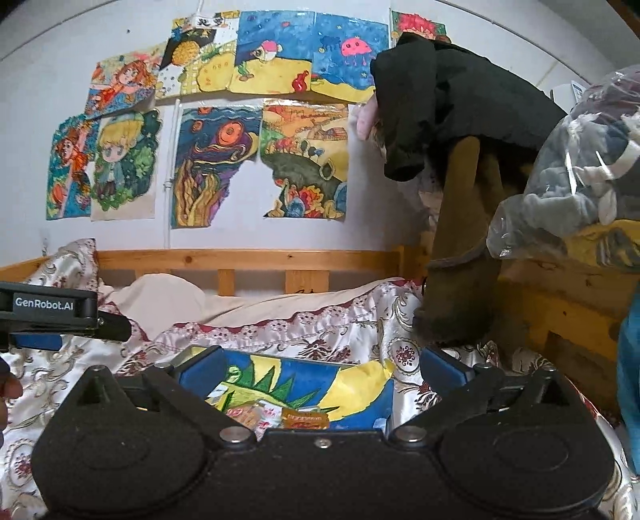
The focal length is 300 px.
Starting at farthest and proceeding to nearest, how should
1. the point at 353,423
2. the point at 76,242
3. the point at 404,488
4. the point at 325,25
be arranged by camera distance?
the point at 325,25
the point at 76,242
the point at 353,423
the point at 404,488

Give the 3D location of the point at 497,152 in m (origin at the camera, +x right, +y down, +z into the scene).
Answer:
(0.301, -0.216, 0.425)

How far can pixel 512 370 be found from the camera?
15.23 inches

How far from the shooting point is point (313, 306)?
73.0cm

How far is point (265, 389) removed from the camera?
1.486 feet

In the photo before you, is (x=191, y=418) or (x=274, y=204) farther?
(x=274, y=204)

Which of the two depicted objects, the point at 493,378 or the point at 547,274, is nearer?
the point at 493,378

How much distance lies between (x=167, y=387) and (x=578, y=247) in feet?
1.259

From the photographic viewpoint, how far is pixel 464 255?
0.427 m

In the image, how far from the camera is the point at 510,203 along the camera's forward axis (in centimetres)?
31.3

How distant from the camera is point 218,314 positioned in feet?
2.307

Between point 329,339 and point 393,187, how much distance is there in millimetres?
519

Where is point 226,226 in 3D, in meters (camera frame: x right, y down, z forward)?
(-0.285, -0.148, 0.839)

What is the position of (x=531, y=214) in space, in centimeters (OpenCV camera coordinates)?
(24.1, -7.2, 28.2)

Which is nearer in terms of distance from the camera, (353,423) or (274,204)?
(353,423)

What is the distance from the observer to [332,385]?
0.462 metres

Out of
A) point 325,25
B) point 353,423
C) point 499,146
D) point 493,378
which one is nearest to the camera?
point 493,378

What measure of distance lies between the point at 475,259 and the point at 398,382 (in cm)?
23.4

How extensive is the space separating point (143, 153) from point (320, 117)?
0.569 metres

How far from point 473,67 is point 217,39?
0.788 meters

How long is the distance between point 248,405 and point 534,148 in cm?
60.8

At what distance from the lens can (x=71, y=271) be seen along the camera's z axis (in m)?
0.543

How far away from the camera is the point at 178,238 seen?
2.700 feet
